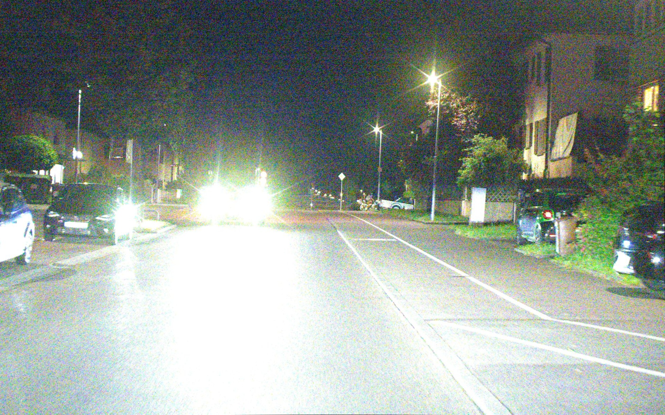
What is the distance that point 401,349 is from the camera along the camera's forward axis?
11229 millimetres

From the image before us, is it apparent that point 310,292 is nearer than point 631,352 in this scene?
No

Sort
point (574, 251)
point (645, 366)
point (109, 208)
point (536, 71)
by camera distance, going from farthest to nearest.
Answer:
1. point (536, 71)
2. point (109, 208)
3. point (574, 251)
4. point (645, 366)

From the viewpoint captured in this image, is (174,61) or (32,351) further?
(174,61)

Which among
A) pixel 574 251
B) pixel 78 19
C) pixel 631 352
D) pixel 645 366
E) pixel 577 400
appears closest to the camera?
pixel 577 400

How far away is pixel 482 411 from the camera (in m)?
8.18

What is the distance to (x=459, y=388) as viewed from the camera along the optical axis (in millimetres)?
9106

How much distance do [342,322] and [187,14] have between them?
25.6 metres

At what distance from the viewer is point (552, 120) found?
49.3m

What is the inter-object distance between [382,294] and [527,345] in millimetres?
5919

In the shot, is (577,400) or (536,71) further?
(536,71)

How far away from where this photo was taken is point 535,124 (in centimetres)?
5273

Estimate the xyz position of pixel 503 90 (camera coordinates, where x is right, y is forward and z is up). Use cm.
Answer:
(761, 5202, 493)

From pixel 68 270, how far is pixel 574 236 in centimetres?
1065

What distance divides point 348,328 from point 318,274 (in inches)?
299

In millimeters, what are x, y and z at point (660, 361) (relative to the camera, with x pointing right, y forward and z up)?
(2863, 10284, -1367)

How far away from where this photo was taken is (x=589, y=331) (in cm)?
1237

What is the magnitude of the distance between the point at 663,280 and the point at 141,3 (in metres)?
25.0

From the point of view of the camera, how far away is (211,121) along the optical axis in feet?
186

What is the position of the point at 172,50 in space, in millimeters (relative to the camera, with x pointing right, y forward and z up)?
(-5047, 37967, 4868)

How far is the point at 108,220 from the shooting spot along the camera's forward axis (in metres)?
28.0

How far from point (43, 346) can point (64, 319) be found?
7.10ft

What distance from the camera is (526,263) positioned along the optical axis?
2444cm
